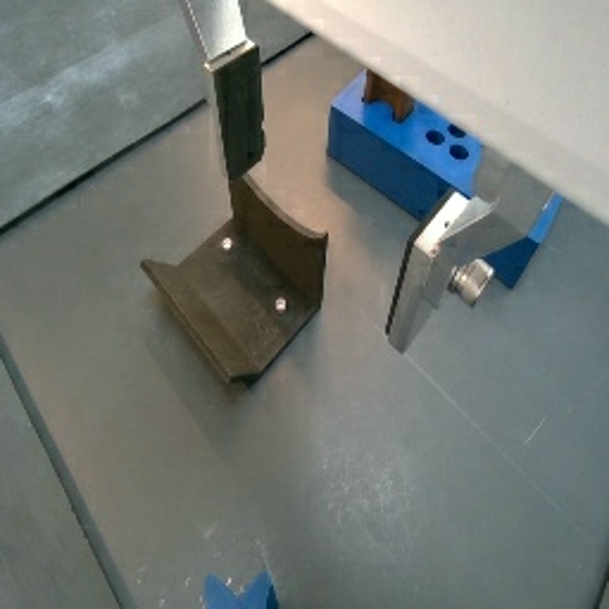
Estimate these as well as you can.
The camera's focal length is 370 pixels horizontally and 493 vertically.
the surface at (407, 574) depth value (cm): 25.1
measured distance the surface at (519, 500) to the surface at (172, 584) (cm): 25.2
real distance the surface at (217, 391) to the surface at (407, 574) (cm): 17.4
line length the surface at (265, 203) to the surface at (115, 231) (cm): 17.2
measured depth of the surface at (346, 170) (cm): 42.7
measured depth of the surface at (115, 231) (cm): 38.2
depth to the surface at (217, 391) (cm): 30.7
